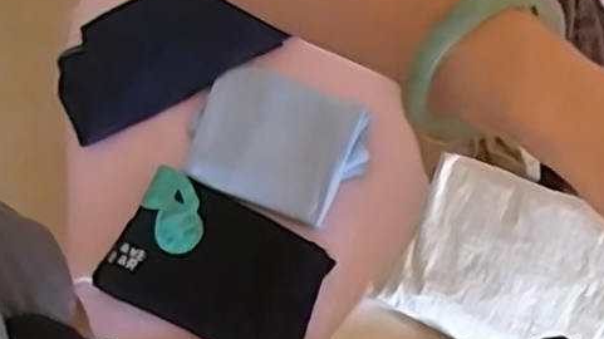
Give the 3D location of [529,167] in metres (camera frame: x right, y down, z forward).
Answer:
(0.267, -0.002, 0.959)

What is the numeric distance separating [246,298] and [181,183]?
0.516 feet

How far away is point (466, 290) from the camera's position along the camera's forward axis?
2.951ft

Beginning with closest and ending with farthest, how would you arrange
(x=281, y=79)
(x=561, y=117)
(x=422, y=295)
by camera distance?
(x=561, y=117), (x=422, y=295), (x=281, y=79)

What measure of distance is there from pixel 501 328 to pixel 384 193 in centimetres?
20.4

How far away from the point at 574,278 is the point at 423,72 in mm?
673

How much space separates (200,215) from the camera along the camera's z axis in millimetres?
949

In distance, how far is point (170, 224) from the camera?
3.079 ft

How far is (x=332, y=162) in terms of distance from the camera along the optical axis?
0.972m

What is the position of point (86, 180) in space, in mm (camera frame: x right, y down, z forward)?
(-270, 13, 995)

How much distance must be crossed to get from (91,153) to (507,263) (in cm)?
51.8

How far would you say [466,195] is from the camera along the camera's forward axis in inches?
36.71

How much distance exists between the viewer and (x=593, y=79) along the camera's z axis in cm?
27.1

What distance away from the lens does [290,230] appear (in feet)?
3.128

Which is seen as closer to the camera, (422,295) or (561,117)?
(561,117)

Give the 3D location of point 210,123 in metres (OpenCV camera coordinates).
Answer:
(-0.113, -0.056, 0.992)

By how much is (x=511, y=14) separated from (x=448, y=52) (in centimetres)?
2.4

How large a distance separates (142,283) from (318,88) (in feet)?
1.055

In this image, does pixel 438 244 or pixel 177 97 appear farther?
pixel 177 97

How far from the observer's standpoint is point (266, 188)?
966mm

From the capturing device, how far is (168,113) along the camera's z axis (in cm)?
99.8

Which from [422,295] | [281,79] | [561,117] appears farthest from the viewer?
[281,79]
